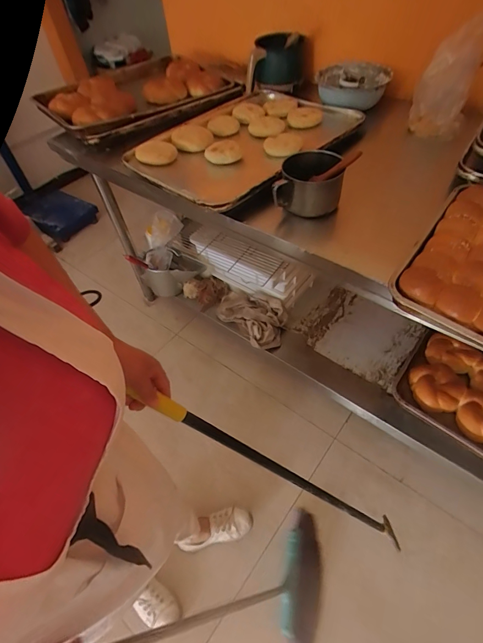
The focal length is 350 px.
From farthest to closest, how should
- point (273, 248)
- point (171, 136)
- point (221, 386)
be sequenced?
point (221, 386), point (171, 136), point (273, 248)

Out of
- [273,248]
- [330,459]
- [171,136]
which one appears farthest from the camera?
[330,459]

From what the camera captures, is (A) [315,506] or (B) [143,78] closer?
(A) [315,506]

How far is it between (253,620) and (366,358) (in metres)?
0.875

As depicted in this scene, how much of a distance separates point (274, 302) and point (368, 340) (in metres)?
0.388

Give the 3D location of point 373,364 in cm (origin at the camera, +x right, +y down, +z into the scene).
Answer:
(46.3, 15.2, 123.7)

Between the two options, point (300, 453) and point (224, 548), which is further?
point (300, 453)

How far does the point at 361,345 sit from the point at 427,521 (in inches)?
23.43

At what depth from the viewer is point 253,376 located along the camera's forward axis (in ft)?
4.782

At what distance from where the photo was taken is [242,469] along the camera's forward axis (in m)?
1.160

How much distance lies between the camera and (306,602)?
0.950 m

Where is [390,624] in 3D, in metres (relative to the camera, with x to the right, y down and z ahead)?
(0.390, 0.791, 0.919)

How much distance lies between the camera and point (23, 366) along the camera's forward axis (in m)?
0.218

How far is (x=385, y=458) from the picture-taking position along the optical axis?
1.173m

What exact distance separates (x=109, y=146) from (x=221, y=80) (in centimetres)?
54.4

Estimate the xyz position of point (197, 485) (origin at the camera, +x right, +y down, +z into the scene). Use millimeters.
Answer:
(-144, 533, 1142)

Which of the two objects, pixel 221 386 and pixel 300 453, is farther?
pixel 221 386

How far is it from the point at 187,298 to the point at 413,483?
3.472 ft

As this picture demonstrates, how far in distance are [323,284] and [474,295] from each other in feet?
3.293

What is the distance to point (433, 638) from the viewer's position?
35.00 inches

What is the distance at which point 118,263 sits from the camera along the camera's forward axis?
219.8 cm

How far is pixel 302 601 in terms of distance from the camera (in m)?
0.946

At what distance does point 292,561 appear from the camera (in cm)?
96.7
